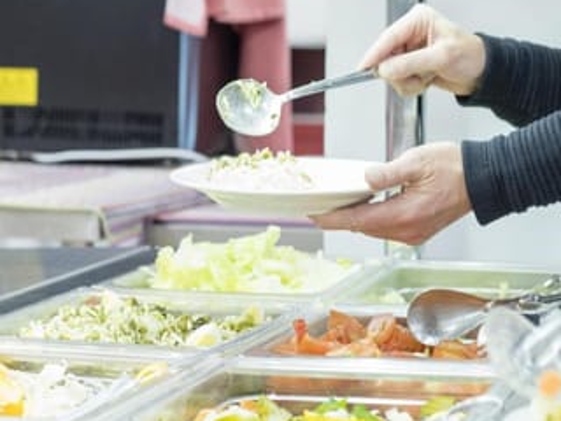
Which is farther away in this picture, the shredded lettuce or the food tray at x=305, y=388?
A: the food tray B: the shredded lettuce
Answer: B
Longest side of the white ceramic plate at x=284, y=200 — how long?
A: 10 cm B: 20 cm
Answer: B
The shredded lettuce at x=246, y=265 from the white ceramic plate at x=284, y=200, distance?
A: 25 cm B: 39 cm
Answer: B
